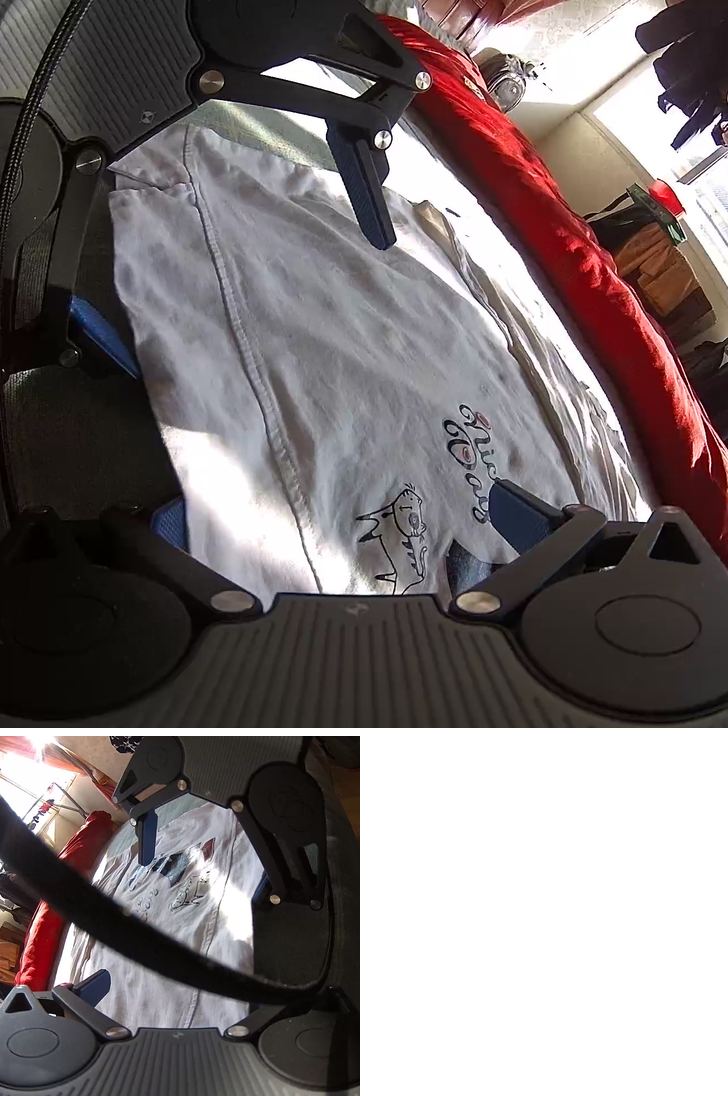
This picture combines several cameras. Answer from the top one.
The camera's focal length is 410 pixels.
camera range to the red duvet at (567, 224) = 27.9 inches.
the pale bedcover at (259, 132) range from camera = 12.3 inches.
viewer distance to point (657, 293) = 56.2 inches.
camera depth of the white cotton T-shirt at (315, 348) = 8.2 inches.
